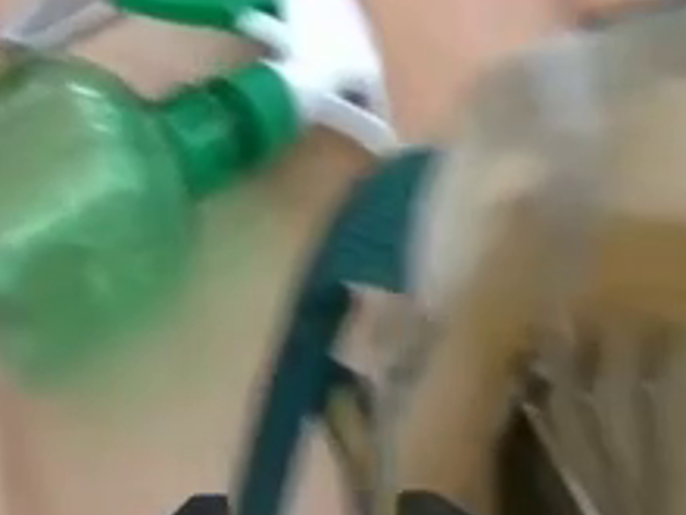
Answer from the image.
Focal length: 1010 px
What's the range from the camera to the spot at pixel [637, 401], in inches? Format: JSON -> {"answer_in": 11.1}
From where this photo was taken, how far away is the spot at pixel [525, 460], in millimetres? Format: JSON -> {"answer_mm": 281}
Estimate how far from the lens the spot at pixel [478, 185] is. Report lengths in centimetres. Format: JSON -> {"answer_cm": 17.1}
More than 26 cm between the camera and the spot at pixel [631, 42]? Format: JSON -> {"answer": false}
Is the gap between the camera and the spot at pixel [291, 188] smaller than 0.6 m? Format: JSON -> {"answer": true}
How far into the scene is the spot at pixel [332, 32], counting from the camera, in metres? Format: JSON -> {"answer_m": 0.332}
